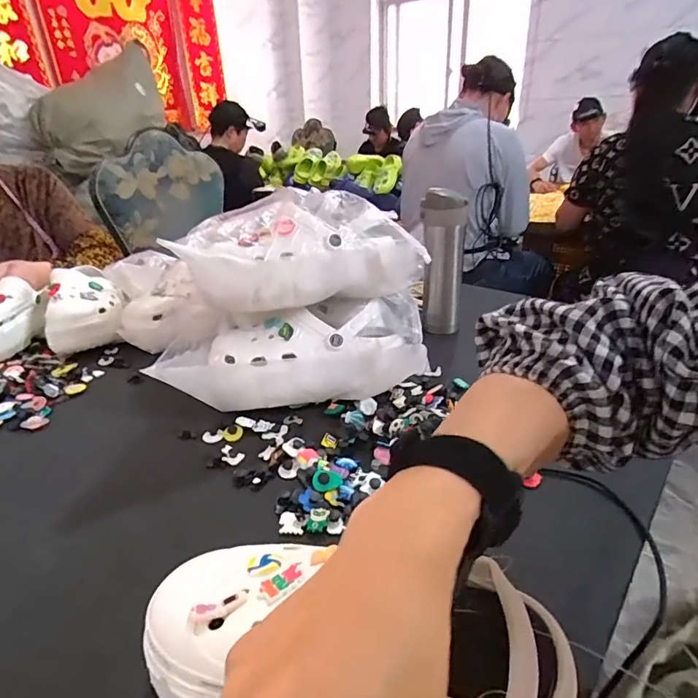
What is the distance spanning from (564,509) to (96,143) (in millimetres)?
2679

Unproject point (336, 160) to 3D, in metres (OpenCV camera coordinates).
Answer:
(-0.074, -1.095, 2.732)

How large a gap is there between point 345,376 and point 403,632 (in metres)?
0.405

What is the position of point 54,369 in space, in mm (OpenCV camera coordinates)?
(-424, 30, 675)

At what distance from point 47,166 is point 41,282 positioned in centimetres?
203.9

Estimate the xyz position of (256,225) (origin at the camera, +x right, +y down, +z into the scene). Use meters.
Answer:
(-0.111, -0.148, 0.562)

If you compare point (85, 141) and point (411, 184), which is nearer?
point (411, 184)

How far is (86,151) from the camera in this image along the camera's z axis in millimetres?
2329

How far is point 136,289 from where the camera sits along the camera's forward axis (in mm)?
779

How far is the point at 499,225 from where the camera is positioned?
61.70 inches

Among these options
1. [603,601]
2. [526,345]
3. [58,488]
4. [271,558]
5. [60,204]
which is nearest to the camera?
[526,345]

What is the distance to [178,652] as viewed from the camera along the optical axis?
10.17 inches

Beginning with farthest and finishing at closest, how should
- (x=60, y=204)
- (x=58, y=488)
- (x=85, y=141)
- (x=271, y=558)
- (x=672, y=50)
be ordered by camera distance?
(x=85, y=141), (x=672, y=50), (x=60, y=204), (x=58, y=488), (x=271, y=558)

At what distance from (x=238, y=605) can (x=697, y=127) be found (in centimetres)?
175.4

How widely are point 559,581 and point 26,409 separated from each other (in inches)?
24.95

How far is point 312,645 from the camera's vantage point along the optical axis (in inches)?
6.55

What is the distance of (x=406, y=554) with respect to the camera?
0.186 meters

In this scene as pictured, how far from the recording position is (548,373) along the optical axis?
0.242m

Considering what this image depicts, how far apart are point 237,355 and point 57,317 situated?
1.176 feet

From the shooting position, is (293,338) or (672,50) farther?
(672,50)

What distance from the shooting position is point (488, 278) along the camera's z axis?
5.139ft

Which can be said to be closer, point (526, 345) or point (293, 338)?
point (526, 345)

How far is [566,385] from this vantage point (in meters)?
0.240
